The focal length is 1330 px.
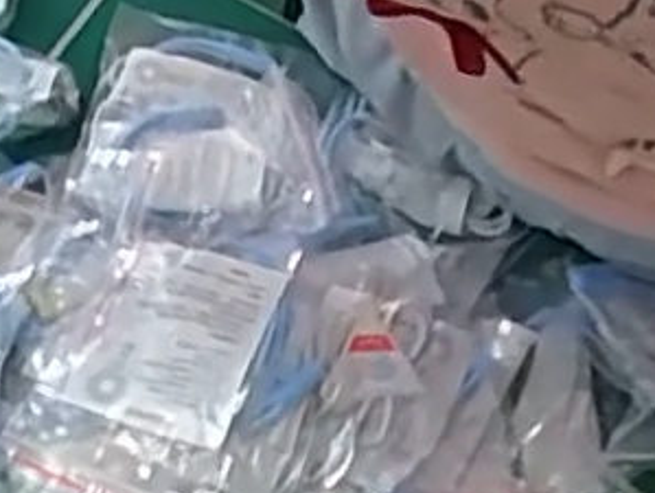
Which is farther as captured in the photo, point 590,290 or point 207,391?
point 590,290

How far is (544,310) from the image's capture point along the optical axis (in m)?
0.558

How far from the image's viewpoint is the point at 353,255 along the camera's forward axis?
21.63 inches

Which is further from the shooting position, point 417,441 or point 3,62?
point 3,62

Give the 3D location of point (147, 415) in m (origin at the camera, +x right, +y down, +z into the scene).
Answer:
(-0.068, 0.064, 0.503)

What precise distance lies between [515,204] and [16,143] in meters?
0.216

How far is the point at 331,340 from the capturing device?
0.522 m

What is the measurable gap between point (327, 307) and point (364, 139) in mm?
99

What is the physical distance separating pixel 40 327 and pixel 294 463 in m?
0.118

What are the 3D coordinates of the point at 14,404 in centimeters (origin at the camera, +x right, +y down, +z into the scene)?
(-12.3, 6.2, 52.0)

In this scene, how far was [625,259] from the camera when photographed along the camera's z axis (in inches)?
20.75

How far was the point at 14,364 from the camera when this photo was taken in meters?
0.527

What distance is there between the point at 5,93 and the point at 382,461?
231 millimetres

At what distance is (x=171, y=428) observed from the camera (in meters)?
0.496

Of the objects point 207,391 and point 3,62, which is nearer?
point 207,391

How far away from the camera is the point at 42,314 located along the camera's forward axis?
1.773ft

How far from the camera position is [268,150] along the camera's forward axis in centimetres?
57.0

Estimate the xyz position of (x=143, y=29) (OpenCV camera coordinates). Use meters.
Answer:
(-0.084, -0.099, 0.615)

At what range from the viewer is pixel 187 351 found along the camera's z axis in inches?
20.01

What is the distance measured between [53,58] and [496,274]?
224 millimetres
